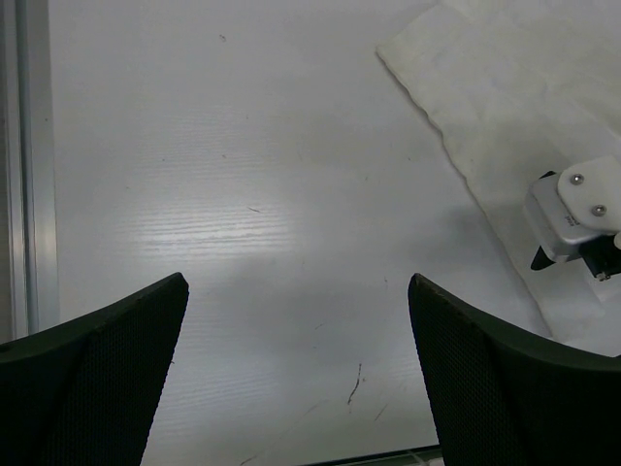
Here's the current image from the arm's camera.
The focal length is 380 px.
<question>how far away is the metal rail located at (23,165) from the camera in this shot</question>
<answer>34.2 centimeters.</answer>
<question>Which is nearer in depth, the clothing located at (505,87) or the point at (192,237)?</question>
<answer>The point at (192,237).</answer>
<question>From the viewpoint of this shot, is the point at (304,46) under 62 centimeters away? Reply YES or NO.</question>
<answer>YES.</answer>
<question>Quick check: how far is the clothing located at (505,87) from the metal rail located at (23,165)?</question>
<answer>48.7 centimeters.</answer>
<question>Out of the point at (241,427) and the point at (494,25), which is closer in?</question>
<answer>The point at (241,427).</answer>
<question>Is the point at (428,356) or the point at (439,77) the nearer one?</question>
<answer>The point at (428,356).</answer>
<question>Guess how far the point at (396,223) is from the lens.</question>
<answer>38.5 centimeters.</answer>
